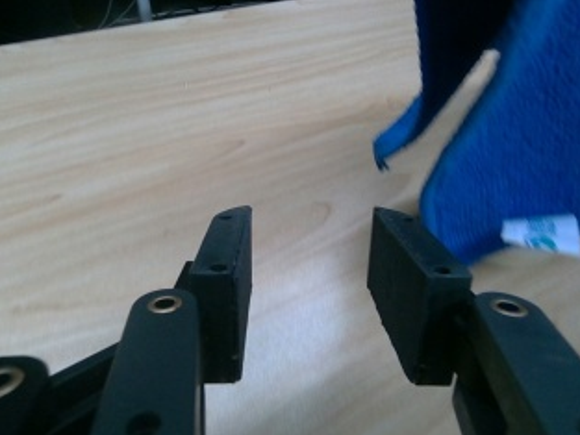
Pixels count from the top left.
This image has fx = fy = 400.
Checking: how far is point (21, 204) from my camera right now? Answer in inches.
7.3 in
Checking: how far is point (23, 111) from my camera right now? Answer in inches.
9.2 in
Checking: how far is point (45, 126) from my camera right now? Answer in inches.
8.9 in
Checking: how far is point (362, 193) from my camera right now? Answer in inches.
8.1 in
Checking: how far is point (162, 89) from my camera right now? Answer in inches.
10.1 in
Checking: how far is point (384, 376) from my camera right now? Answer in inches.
5.7 in
